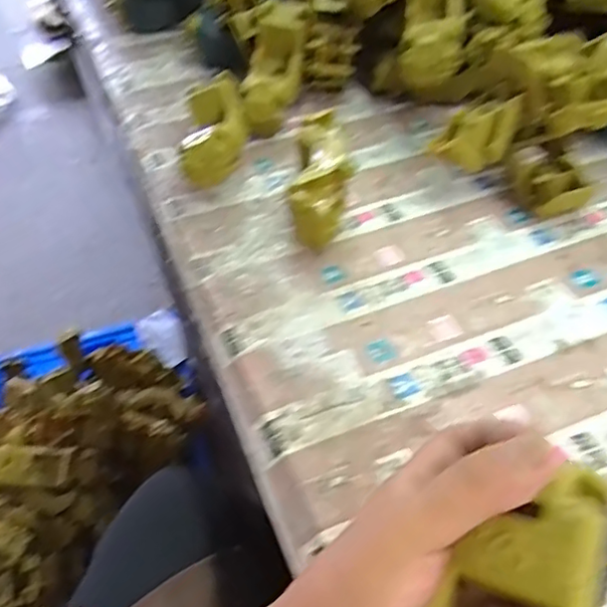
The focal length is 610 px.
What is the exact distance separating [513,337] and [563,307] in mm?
56

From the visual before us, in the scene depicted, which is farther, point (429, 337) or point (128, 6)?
point (128, 6)

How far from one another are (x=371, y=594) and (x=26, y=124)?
2.483m

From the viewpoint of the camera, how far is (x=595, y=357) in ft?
1.489

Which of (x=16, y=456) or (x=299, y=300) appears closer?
(x=299, y=300)

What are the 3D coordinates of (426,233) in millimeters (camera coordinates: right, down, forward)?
(116, -66, 571)

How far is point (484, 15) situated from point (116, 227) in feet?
4.266

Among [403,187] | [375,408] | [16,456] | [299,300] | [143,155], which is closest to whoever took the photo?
[375,408]

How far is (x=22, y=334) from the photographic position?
148.7 centimetres

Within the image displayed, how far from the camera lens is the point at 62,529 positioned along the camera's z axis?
2.933ft

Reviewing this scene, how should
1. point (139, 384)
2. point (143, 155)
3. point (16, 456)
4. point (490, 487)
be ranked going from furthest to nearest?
point (139, 384)
point (16, 456)
point (143, 155)
point (490, 487)

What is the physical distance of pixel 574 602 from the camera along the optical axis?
0.209 m

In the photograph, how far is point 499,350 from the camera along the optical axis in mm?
465

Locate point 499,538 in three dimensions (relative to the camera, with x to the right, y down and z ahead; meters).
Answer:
(0.074, 0.088, 0.228)

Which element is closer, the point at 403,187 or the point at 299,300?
the point at 299,300

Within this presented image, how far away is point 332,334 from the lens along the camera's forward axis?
0.486 meters

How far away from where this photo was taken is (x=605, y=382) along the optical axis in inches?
17.20

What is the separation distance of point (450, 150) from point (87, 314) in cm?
116.6

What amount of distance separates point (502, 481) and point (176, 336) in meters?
1.081

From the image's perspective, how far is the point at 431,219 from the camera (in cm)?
58.4

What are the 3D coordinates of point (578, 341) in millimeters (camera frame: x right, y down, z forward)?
(211, 29, 466)

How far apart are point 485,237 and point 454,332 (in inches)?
4.81

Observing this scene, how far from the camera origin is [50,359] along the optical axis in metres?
1.269
